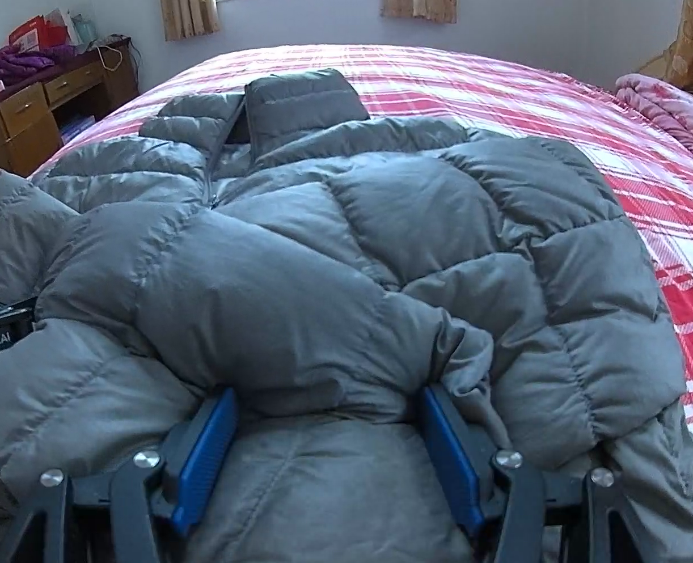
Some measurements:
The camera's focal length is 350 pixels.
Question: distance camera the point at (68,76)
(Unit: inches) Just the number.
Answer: 41.2

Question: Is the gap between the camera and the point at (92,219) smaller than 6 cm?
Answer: no

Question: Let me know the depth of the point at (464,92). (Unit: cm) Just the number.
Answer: 45.6

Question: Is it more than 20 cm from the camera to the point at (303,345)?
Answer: no

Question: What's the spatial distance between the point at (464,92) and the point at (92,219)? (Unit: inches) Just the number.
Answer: 20.1

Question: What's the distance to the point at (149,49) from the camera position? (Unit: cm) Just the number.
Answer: 151.8

